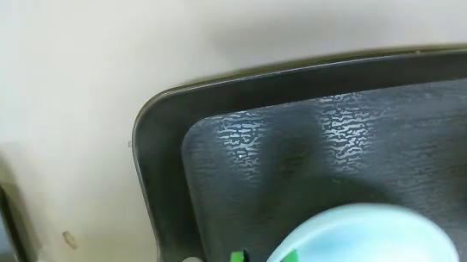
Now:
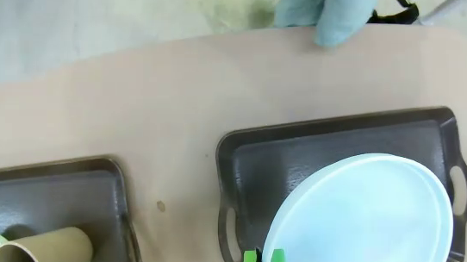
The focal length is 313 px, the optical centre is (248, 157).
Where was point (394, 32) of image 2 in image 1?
out of view
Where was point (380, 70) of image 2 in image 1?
out of view
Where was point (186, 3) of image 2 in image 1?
out of view
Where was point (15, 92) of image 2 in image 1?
out of view
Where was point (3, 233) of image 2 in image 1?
out of view
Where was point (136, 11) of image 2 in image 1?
out of view
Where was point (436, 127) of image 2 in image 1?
out of view
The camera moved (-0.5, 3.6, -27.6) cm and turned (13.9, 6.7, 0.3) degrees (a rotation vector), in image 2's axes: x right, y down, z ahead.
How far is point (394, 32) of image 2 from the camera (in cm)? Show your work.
Match in image 1: out of view, so can't triangulate
Depth ≈ 48.6 cm
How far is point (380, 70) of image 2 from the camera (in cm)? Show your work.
Match in image 1: out of view, so can't triangulate
Depth ≈ 48.2 cm
